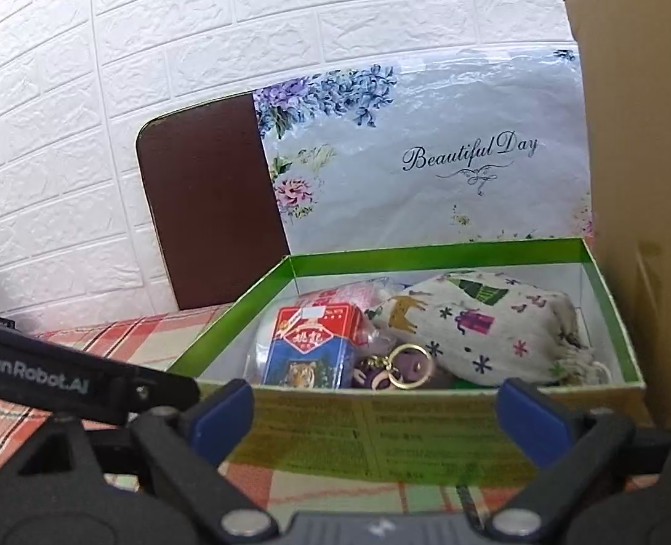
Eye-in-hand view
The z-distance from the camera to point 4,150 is fifty-four centimetres.
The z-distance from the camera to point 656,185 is twenty centimetres.
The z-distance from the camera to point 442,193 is fifty-four centimetres.
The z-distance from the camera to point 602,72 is twenty-six centimetres.
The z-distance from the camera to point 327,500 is twenty-four centimetres.
